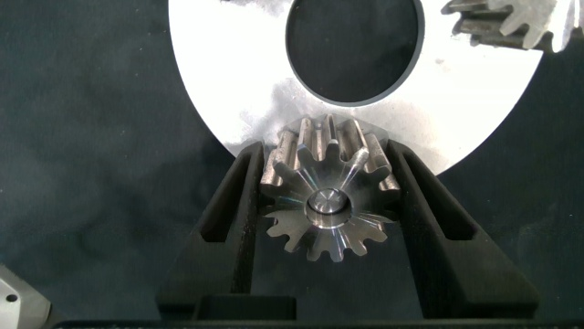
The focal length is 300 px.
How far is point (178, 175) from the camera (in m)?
0.15
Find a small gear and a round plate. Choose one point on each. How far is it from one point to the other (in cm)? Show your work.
Small gear: at (329, 183), depth: about 9.9 cm
Round plate: at (443, 109), depth: about 11.7 cm
Offset across the image: about 5.5 cm
Depth offset = 11.7 - 9.9 = 1.8 cm
Straight-line distance = sqrt(offset across the image^2 + depth offset^2) = sqrt(5.5^2 + 1.8^2) = 5.8 cm
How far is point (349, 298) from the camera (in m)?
0.18
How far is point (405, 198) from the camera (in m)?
0.10
